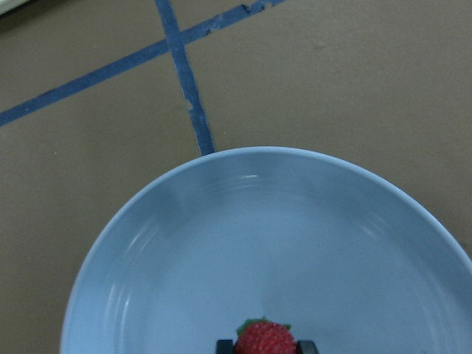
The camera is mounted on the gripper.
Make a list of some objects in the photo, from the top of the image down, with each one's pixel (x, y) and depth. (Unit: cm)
- blue tape: [224, 20], 20.7 cm
- blue tape: [184, 72], 20.8 cm
- blue tape: [74, 86], 22.5 cm
- light blue plate: [324, 246], 17.0 cm

